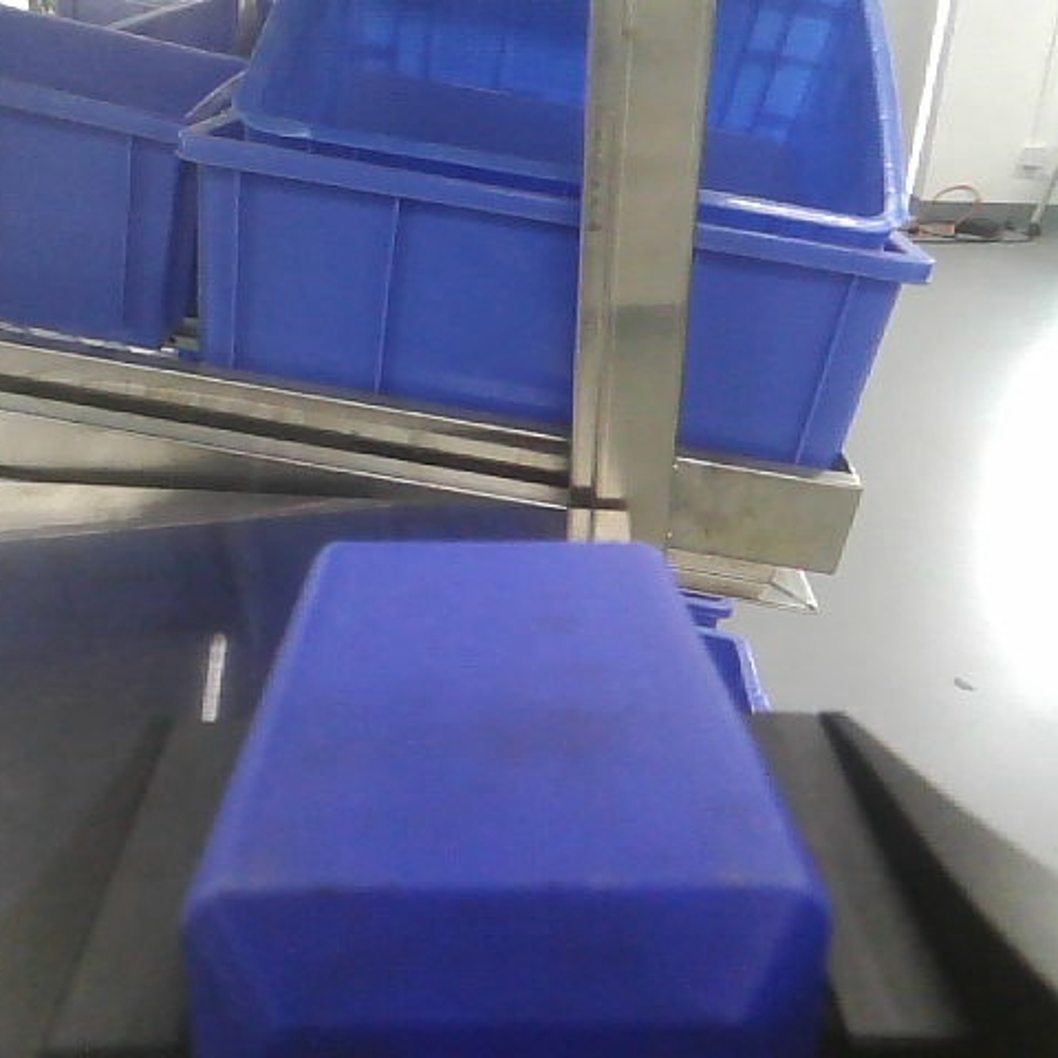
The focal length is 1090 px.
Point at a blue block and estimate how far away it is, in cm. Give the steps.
Pixel: (503, 836)
Opposite edges: (225, 800), (776, 800)
Span in the image = 776 - 225 = 551 px
True span ≈ 3.9 cm
Distance = focal length · true span / span in the image = 1090 · 3.9 / 551 = 7.7 cm
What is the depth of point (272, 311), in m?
0.718
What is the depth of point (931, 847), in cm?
8.4
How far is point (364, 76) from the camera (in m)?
0.926
